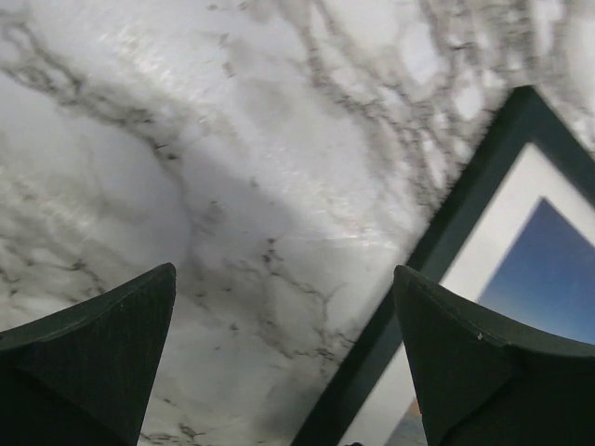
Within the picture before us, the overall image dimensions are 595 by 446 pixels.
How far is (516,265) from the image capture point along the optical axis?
0.266 metres

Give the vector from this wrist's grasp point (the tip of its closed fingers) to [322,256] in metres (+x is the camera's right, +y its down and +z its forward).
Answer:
(0.019, -0.002, 0.063)

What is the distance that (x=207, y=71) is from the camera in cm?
16.6

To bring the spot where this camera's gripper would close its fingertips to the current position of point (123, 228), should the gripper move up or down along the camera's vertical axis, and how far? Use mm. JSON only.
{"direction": "up", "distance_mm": 19}

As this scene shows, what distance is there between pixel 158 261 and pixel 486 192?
0.655 feet

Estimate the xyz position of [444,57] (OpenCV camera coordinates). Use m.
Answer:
(0.082, -0.097, 0.205)

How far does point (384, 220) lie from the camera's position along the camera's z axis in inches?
8.66

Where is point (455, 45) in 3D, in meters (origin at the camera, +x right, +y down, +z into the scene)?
(0.088, -0.104, 0.206)

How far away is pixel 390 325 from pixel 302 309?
0.063 metres

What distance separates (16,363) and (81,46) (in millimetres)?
133

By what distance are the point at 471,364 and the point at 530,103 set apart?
20.7cm

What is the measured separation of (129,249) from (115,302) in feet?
0.255

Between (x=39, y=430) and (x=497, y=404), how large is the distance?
9.3 cm

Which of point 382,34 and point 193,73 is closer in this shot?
point 193,73

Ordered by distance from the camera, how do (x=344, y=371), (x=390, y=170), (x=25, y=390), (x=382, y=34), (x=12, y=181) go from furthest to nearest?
(x=344, y=371)
(x=390, y=170)
(x=382, y=34)
(x=12, y=181)
(x=25, y=390)

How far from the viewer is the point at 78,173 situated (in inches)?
6.24

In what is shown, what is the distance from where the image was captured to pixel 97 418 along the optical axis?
0.303 ft

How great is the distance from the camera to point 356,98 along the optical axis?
0.194 m

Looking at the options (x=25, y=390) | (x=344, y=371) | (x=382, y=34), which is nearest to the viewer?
(x=25, y=390)

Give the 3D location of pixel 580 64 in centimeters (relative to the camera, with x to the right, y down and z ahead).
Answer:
(18.8, -10.9, 24.2)

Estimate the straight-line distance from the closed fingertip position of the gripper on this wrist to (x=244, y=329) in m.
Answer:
0.074

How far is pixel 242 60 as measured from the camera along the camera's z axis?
0.556 ft

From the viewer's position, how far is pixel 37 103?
14.7 cm

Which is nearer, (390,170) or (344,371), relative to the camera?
(390,170)

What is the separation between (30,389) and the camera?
0.070m

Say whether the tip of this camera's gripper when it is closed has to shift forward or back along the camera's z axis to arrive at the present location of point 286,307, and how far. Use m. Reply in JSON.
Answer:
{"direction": "forward", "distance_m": 0.063}

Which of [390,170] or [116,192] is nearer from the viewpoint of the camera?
[116,192]
